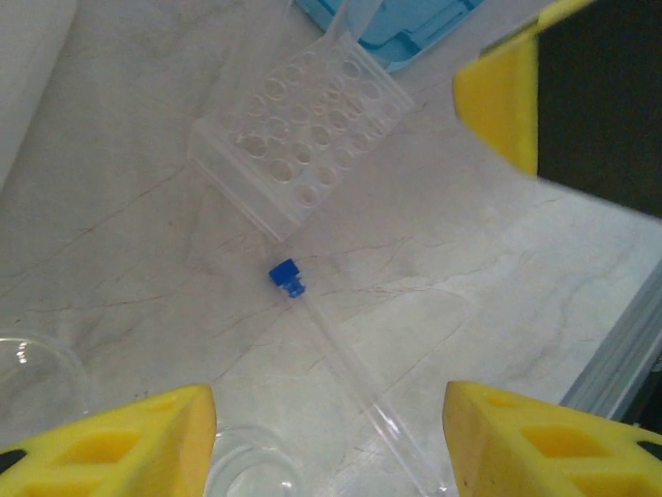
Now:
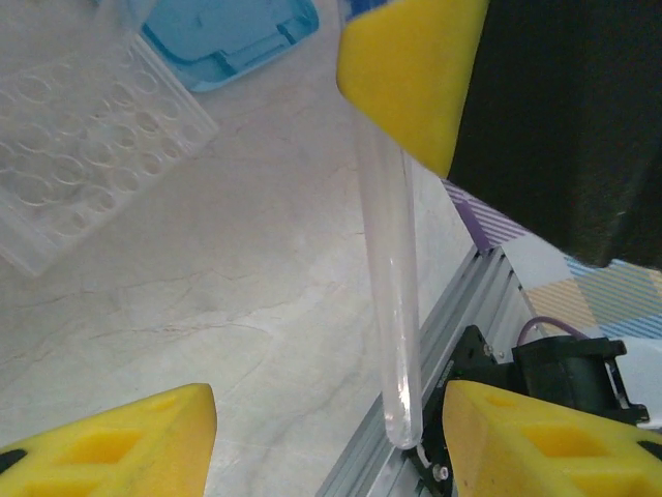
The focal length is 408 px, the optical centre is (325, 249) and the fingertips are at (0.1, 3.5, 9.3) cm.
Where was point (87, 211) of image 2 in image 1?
[317, 186]
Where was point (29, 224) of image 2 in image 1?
[281, 198]
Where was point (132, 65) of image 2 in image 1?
[341, 57]
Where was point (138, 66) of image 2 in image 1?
[345, 57]
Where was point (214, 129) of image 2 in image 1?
[410, 105]
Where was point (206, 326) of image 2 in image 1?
[409, 289]
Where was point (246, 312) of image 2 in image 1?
[444, 278]
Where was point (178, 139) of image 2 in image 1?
[380, 117]
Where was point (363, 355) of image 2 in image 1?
[563, 328]
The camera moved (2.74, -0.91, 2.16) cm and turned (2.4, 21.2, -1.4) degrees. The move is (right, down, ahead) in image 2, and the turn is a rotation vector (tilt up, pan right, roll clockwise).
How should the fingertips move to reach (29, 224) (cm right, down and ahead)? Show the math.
Same point in image 1: (281, 198)
Lens distortion: small
Without the rotation = (281, 198) rotated by (-2.4, -21.2, 1.4) degrees = (116, 207)
Parallax in x = 116 - 29 = 87 px
Pixels from centre = 116 - 325 = -209 px
Depth = (focal length * move right - pixels from centre * move ahead) / parallax = (408 * 2.74 - (-209) * 2.16) / 87 = (1117.92 - (-451.44)) / 87 = 1569.36 / 87 = 18.0 cm
Right of the camera: about -13.2 cm
Down from the camera: about -1.2 cm
From the fingertips = (right, down, depth) - fingertips = (-13.2, -1.2, 18.0) - (0.1, 3.5, 9.3) = (-13.3, -4.7, 8.7) cm
Is that point where the fingertips would close? no
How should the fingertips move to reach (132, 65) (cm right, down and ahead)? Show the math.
Same point in image 1: (341, 57)
Lens distortion: small
Without the rotation = (341, 57) rotated by (-2.4, -21.2, 1.4) degrees = (191, 67)
Parallax in x = 191 - 132 = 59 px
Pixels from centre = 191 - 325 = -134 px
Depth = (focal length * move right - pixels from centre * move ahead) / parallax = (408 * 2.74 - (-134) * 2.16) / 59 = (1117.92 - (-289.44)) / 59 = 1407.36 / 59 = 23.9 cm
Right of the camera: about -11.4 cm
Down from the camera: about -10.9 cm
From the fingertips = (right, down, depth) - fingertips = (-11.4, -10.9, 23.9) - (0.1, 3.5, 9.3) = (-11.5, -14.4, 14.6) cm
Is that point where the fingertips would close? no
